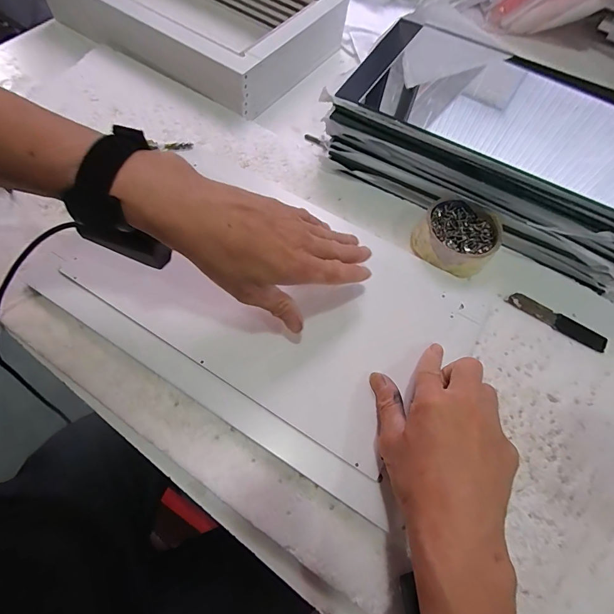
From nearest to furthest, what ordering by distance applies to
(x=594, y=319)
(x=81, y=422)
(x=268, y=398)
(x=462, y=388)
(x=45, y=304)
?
(x=462, y=388)
(x=268, y=398)
(x=45, y=304)
(x=594, y=319)
(x=81, y=422)

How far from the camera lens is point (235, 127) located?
49.9 cm

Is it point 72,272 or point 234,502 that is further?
point 72,272

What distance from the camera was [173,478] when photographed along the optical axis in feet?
1.011

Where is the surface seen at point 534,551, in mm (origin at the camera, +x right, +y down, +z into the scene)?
(187, 202, 293)

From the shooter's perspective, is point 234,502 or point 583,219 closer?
point 234,502

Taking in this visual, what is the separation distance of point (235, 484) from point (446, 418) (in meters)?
0.183

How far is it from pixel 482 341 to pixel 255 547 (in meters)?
0.293

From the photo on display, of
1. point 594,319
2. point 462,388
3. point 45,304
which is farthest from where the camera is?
point 594,319

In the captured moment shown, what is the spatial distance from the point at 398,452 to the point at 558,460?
0.176 m

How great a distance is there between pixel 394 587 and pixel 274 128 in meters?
0.547

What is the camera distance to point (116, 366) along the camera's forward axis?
0.329m

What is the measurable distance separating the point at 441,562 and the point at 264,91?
1.887 feet

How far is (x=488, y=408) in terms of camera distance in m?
0.274

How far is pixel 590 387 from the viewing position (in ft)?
1.179

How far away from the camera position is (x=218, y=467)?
302 mm

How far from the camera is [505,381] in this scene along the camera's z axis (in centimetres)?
35.8

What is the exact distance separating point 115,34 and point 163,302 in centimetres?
53.2

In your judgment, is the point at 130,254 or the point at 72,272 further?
the point at 72,272

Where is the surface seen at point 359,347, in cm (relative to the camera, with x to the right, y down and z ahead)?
(5.1, 4.1, 35.0)

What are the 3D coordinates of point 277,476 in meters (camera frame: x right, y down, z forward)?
(-0.026, 0.148, 0.302)

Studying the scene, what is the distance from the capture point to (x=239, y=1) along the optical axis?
2.149 feet

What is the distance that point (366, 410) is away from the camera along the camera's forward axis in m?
0.323
